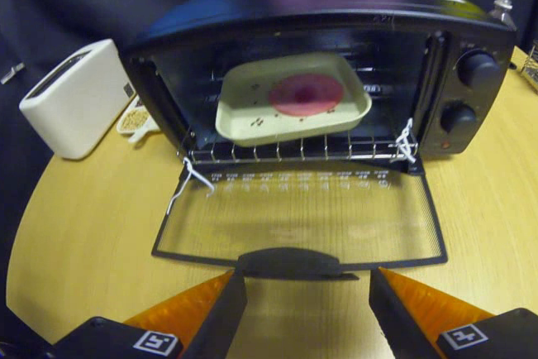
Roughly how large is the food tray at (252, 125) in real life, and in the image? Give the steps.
Physical size ≈ 15.6 cm
Edges: (217, 109), (363, 86)
Size in the image = sqrt((363 - 217)^2 + (109 - 86)^2) = 148 px
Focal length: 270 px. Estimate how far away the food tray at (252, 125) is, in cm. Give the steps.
Distance = focal length * physical size / size in the image = 270 * 15.6 / 148 = 28.5 cm
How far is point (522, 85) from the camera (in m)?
0.39
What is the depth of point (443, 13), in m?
0.15
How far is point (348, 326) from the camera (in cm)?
19.8
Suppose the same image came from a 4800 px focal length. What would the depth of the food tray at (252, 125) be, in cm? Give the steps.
Distance = focal length * physical size / size in the image = 4800 * 15.6 / 148 = 505.9 cm
